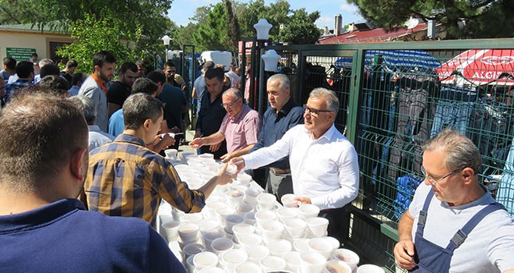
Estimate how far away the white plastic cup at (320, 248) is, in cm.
192.8
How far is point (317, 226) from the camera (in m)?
2.082
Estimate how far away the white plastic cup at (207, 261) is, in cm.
184.5
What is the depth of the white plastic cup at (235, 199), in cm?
245.7
